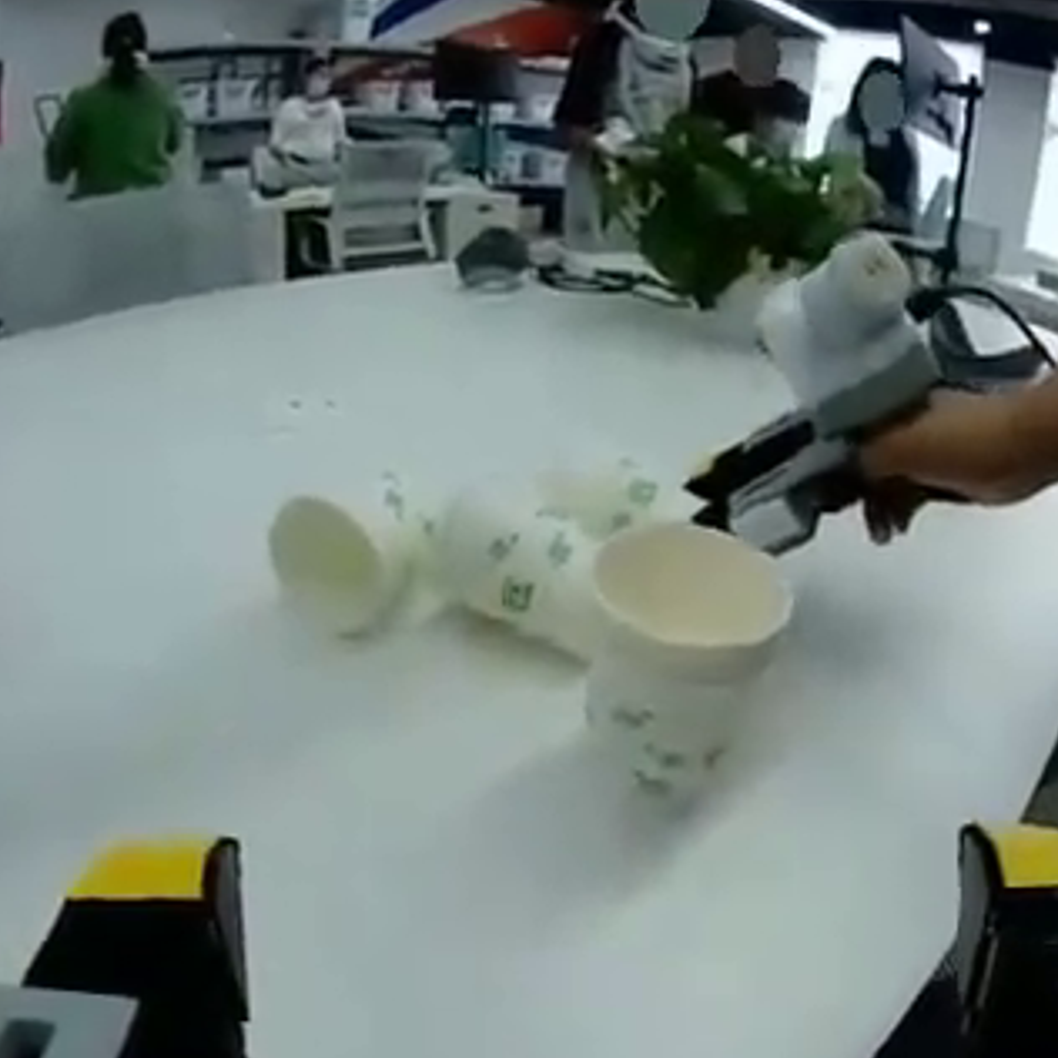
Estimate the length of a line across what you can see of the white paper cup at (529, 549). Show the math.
Physical size ≈ 5.6 cm
Endpoints: (499, 620), (547, 509)
Size in pixels = √((547 - 499)² + (620 - 509)²) = 121 px
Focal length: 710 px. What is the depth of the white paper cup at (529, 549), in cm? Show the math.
Depth = focal length · physical size / size in pixels = 710 · 5.6 / 121 = 32.9 cm
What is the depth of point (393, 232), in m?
2.91
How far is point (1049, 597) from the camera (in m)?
0.43
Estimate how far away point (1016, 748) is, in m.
0.30
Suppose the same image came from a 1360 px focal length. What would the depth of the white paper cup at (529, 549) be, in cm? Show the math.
Depth = focal length · physical size / size in pixels = 1360 · 5.6 / 121 = 62.9 cm
